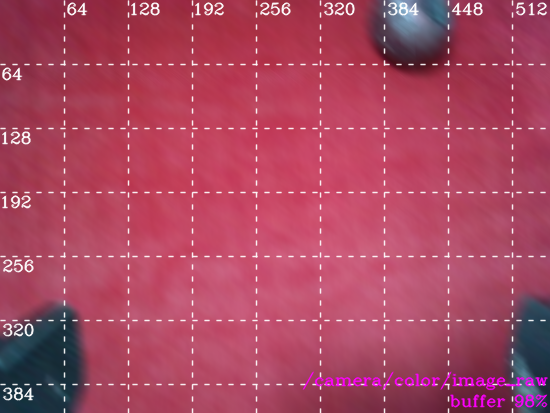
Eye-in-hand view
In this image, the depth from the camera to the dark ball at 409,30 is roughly 37.3 cm.
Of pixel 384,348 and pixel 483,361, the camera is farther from pixel 384,348.
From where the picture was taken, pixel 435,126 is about 41.8 cm away.
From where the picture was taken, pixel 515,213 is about 41.8 cm away.
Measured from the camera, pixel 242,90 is 40.3 cm away.
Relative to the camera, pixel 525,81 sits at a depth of 43.0 cm.
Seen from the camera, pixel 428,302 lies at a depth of 40.3 cm.
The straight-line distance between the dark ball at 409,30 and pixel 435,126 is 8.2 cm.
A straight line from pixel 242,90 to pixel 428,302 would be 21.7 cm long.
